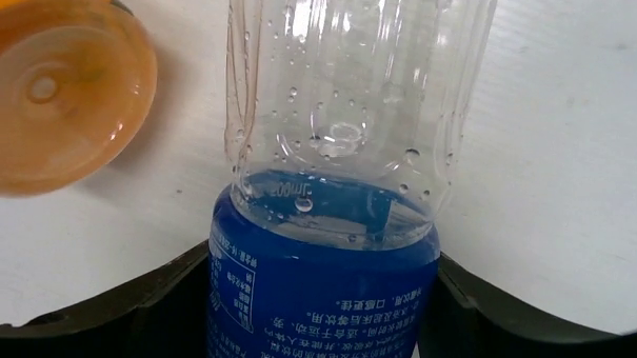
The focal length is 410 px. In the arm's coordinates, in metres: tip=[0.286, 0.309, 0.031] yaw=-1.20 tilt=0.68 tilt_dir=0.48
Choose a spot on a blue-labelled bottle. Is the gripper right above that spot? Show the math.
Blue-labelled bottle: pixel (356, 40)
Going straight down, the gripper lands at: (319, 250)
Error right in the picture ≈ 0.012 m
Error up in the picture ≈ 0.074 m
Picture right, in the arm's axes = (cos(yaw), sin(yaw)) = (cos(-1.20), sin(-1.20)) = (0.362, -0.932)
Picture up, in the arm's axes = (-sin(yaw), cos(yaw)) = (0.932, 0.362)
Move = error right * picture right + error up * picture up = 0.012 * (0.362, -0.932) + 0.074 * (0.932, 0.362) = (0.073, 0.016) m
New position = tip + move = (0.286, 0.309) + (0.073, 0.016) = (0.359, 0.325) m
Length of the move = sqrt(0.073^2 + 0.016^2) = 0.075 m
Lined up (within 0.02 m)? 0.075 >= 0.02, so no
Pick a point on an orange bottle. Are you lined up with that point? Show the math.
Orange bottle: pixel (78, 61)
Going straight down, the gripper lands at: (319, 250)
Error right in the picture ≈ -0.063 m
Error up in the picture ≈ 0.062 m
Picture right, in the arm's axes = (cos(yaw), sin(yaw)) = (cos(-1.20), sin(-1.20)) = (0.362, -0.932)
Picture up, in the arm's axes = (-sin(yaw), cos(yaw)) = (0.932, 0.362)
Move = error right * picture right + error up * picture up = -0.063 * (0.362, -0.932) + 0.062 * (0.932, 0.362) = (0.035, 0.081) m
New position = tip + move = (0.286, 0.309) + (0.035, 0.081) = (0.321, 0.390) m
Length of the move = sqrt(0.035^2 + 0.081^2) = 0.088 m
Lined up (within 0.02 m)? 0.088 >= 0.02, so no
